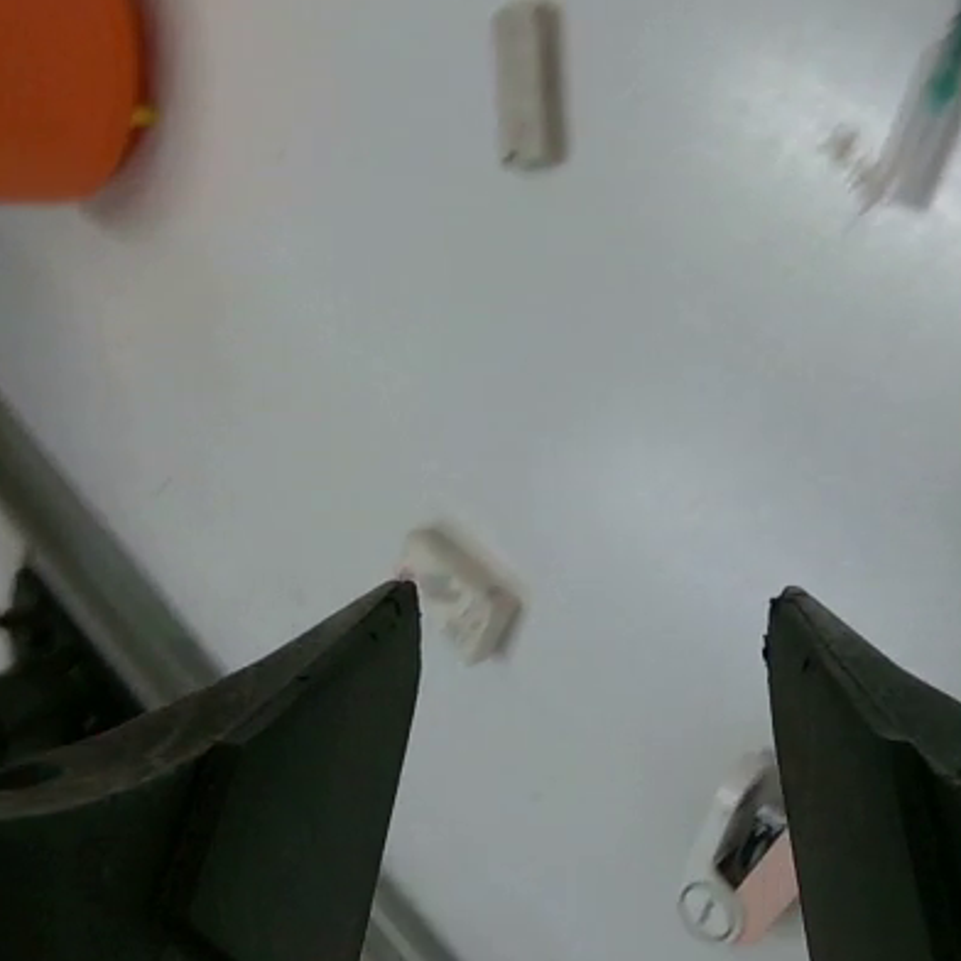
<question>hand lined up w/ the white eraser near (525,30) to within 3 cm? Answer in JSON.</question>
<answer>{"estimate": false}</answer>
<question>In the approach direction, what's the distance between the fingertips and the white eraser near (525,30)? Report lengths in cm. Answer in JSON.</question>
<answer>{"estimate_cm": 25.6}</answer>
